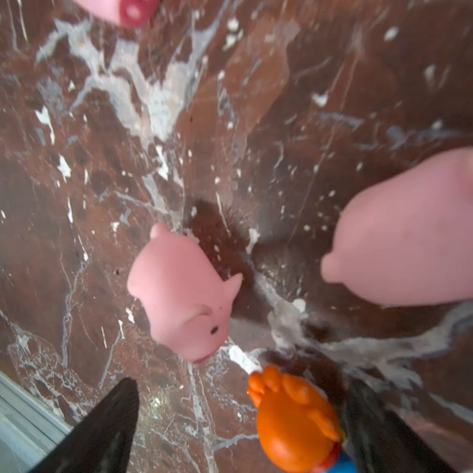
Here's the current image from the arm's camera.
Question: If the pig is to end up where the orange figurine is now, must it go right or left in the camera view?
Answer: right

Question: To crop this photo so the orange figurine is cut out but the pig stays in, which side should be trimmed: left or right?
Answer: right

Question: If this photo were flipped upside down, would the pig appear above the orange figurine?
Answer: no

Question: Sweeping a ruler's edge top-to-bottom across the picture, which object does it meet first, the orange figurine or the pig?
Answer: the pig

